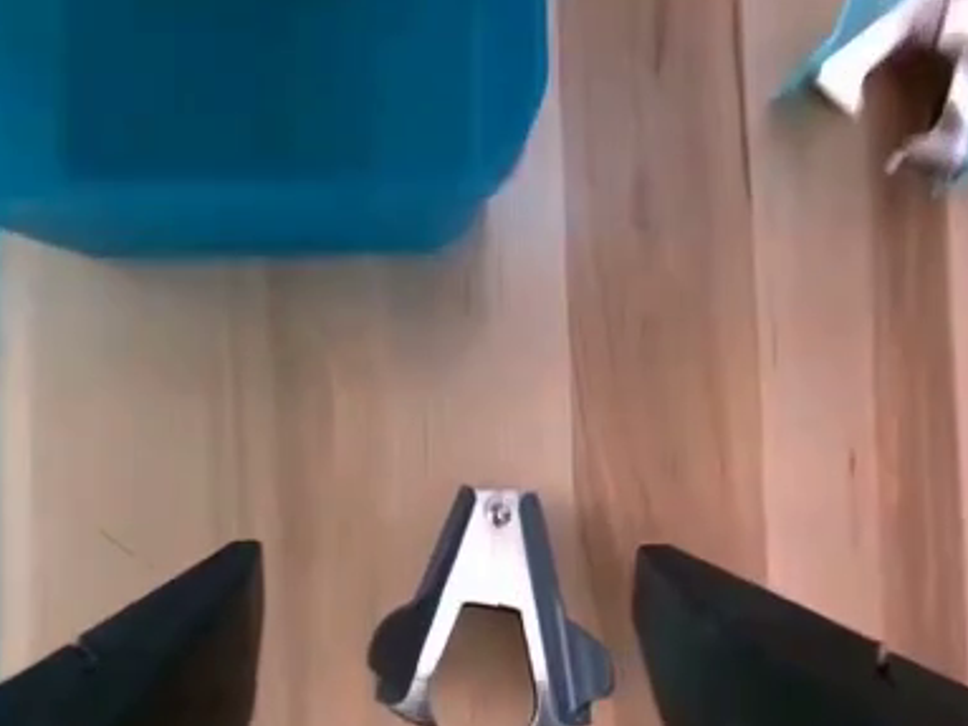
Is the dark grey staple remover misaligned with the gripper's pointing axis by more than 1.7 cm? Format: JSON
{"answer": true}
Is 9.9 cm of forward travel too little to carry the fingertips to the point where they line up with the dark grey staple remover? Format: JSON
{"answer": false}
